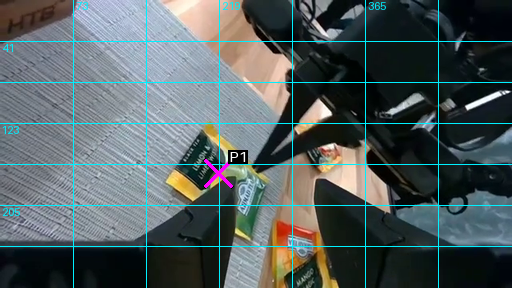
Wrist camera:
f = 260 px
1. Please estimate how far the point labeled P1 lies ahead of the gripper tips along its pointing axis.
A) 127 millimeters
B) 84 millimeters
B) 84 millimeters
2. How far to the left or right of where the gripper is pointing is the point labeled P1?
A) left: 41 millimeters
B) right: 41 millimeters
A) left: 41 millimeters
